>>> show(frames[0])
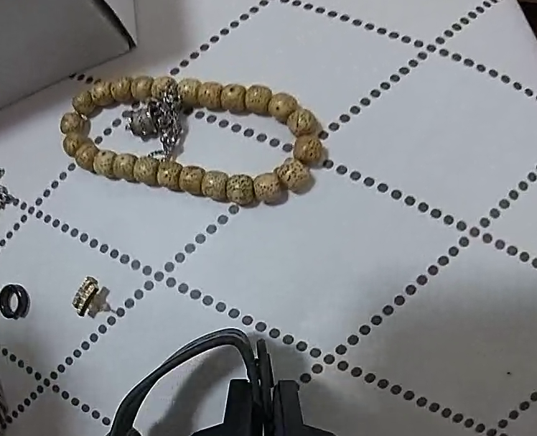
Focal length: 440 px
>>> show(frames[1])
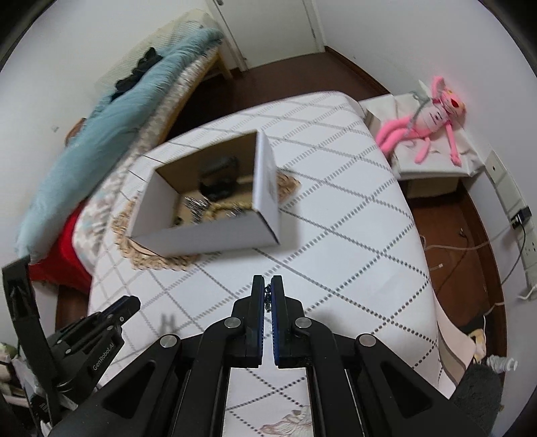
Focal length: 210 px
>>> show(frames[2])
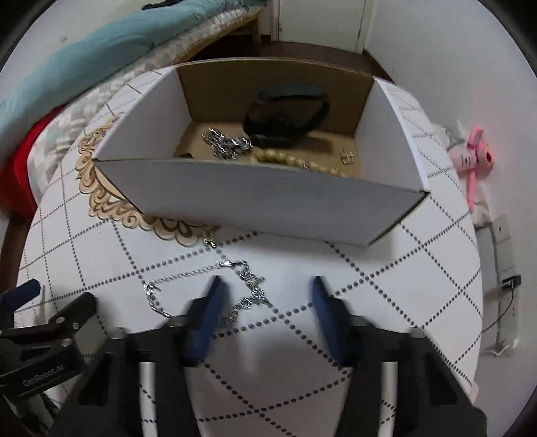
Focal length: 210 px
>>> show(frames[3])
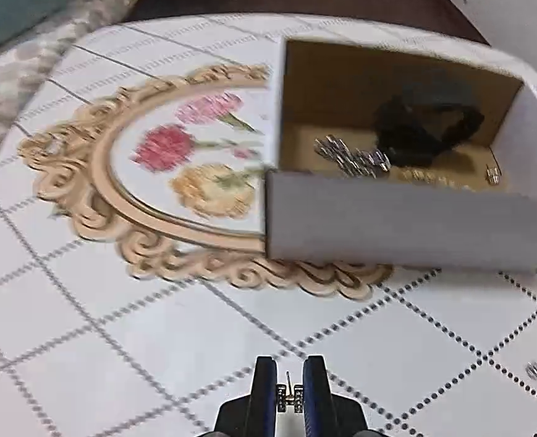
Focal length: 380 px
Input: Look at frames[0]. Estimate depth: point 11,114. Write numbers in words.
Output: seventeen centimetres
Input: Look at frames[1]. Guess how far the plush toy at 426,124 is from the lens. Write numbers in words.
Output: forty-seven centimetres
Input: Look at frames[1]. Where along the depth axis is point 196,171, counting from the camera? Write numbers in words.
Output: twenty-eight centimetres
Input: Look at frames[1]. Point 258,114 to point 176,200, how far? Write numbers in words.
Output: twenty-three centimetres
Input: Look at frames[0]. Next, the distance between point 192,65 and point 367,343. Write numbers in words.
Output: twelve centimetres
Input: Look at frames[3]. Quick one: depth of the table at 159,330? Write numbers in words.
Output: eighteen centimetres
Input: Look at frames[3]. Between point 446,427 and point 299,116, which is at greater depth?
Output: point 299,116
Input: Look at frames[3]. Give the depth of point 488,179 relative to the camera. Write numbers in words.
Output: twenty-four centimetres
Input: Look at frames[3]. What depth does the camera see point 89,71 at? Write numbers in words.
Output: thirty-three centimetres
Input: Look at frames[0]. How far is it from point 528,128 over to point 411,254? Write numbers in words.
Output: six centimetres
